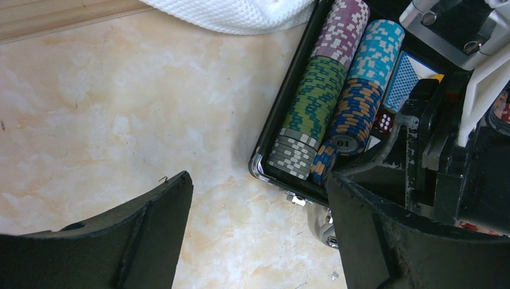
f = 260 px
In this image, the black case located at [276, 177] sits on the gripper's right.
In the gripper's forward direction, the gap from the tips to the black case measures 0.042 m.
